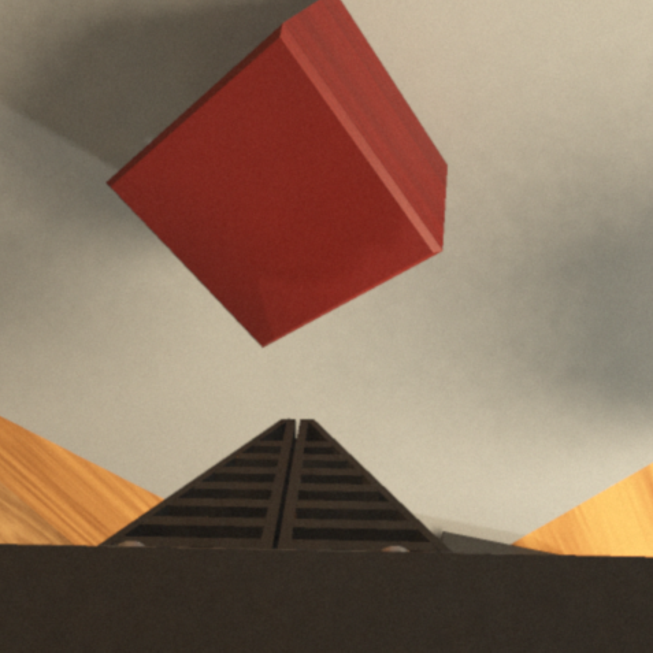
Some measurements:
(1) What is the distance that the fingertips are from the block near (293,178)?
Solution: The separation between the fingertips and the block near (293,178) measures 0.060 m.
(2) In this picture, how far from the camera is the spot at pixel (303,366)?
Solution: The spot at pixel (303,366) appears at a camera distance of 0.199 m.
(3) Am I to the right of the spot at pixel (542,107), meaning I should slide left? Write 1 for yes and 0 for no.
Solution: 0
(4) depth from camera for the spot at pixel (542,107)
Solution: Measured from the camera, the spot at pixel (542,107) is 0.135 m away.
